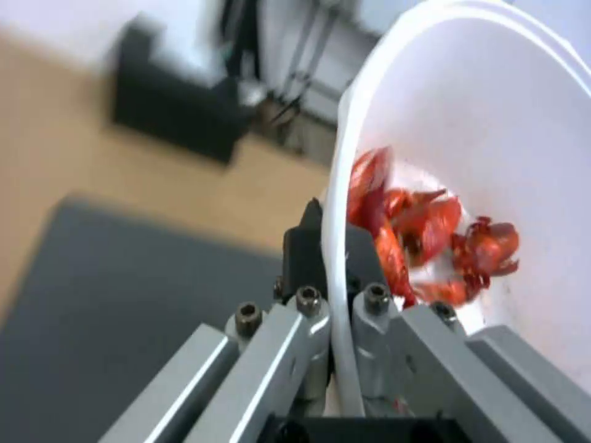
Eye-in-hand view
Input: Between the spot at (79, 290) and the spot at (543, 264), what's closest to the camera?
Output: Between the spot at (79, 290) and the spot at (543, 264), the one that comes first in depth is the spot at (543, 264).
Input: I need to know which of the spot at (40, 413) and the spot at (189, 92) is farther from the camera.
Output: Between the spot at (40, 413) and the spot at (189, 92), the greater distance from the camera belongs to the spot at (189, 92).
Input: Has the spot at (101, 320) got more than 0.7m of space between it and the camera?
Output: no
Input: Pick the farther one: the spot at (493, 114) or the spot at (191, 102).
Output: Between the spot at (493, 114) and the spot at (191, 102), the one lying at greater depth is the spot at (191, 102).
Input: distance the spot at (543, 264) and the spot at (189, 92)
Output: The estimated distance from the spot at (189, 92) to the spot at (543, 264) is 0.441m.
Input: What is the direct line distance between the spot at (79, 290) and the spot at (101, 320)?
Output: The vector from the spot at (79, 290) to the spot at (101, 320) has a length of 0.035m.
